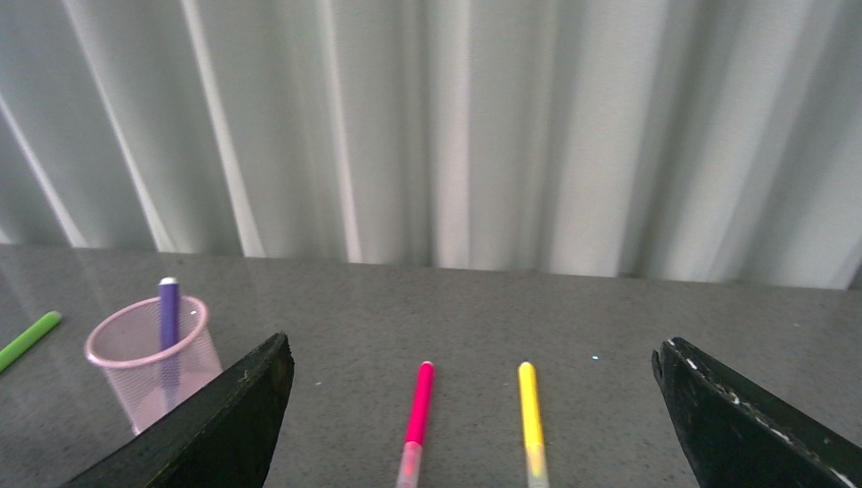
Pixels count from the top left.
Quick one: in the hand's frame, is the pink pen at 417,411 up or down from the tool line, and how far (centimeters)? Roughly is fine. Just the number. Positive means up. -26
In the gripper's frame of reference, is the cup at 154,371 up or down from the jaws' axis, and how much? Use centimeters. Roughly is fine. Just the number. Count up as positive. -19
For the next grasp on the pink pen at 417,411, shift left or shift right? left
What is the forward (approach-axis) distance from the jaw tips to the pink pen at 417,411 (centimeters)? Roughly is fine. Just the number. 21
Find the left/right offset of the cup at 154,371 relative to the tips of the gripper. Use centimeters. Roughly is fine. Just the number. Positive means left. 22
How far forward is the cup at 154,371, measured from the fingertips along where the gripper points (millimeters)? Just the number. 179
